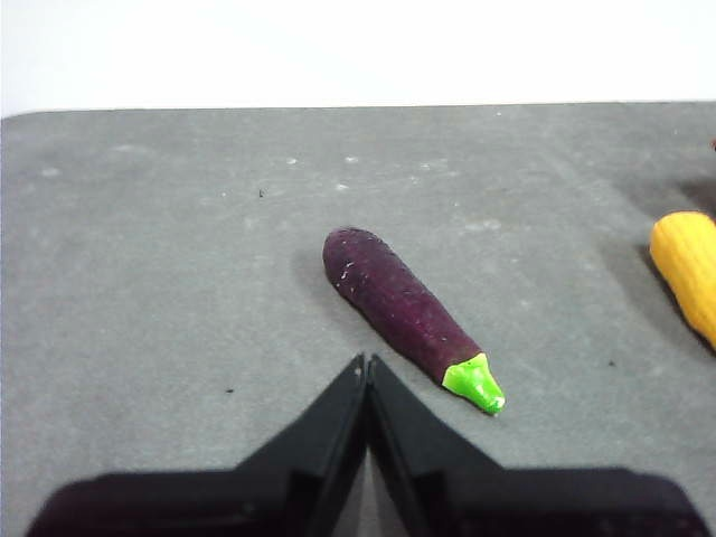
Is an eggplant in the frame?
Yes
